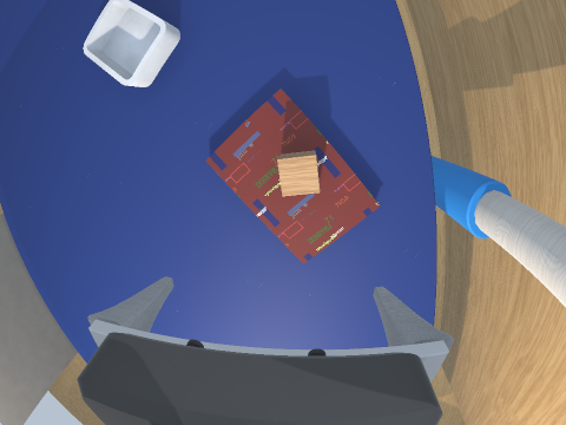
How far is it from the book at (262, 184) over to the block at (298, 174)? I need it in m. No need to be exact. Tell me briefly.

roughly 0.07 metres

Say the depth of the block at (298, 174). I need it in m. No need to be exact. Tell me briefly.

Roughly 0.28 metres from the viewpoint.

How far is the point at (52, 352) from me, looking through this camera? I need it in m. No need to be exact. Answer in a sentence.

Its depth is about 0.81 metres.

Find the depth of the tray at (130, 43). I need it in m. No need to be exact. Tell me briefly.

0.29 metres or so.

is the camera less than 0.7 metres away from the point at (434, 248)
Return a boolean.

True

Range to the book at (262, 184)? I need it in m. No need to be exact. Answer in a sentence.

Its depth is about 0.33 metres.

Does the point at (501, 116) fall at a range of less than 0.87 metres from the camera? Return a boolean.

True

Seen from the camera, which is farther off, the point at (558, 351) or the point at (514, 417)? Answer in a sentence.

The more distant is the point at (514, 417).

